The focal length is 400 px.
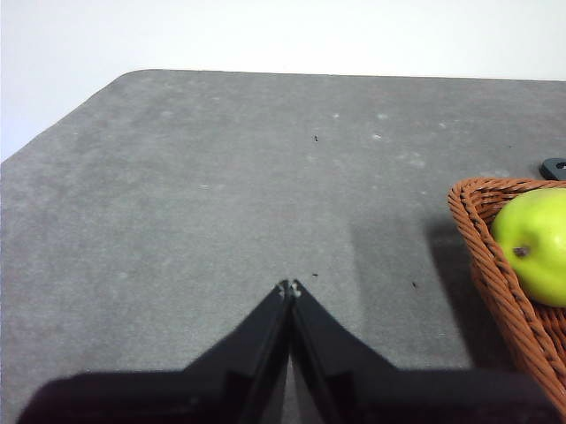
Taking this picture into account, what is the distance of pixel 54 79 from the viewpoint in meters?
0.74

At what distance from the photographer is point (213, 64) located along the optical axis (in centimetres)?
72.2

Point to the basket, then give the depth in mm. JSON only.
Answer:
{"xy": [495, 266], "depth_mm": 218}

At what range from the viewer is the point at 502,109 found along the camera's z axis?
593 mm

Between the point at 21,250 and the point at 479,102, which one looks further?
the point at 479,102

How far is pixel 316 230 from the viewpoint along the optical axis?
0.35 meters

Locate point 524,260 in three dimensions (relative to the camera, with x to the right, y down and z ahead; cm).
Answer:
(13.6, 2.8, 23.4)

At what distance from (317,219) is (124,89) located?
45.9 cm

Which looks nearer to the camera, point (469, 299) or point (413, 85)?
point (469, 299)

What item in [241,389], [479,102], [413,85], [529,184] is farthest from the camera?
[413,85]

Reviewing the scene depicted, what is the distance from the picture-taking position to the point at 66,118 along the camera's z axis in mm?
541

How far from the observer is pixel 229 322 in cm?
26.4

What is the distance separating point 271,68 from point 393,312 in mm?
566

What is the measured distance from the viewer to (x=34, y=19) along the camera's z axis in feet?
2.26

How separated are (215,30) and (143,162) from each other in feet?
1.18

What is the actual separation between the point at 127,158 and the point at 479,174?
386 millimetres

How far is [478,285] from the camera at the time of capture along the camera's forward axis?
0.905ft

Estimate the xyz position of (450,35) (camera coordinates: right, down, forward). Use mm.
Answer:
(274, -302, 687)
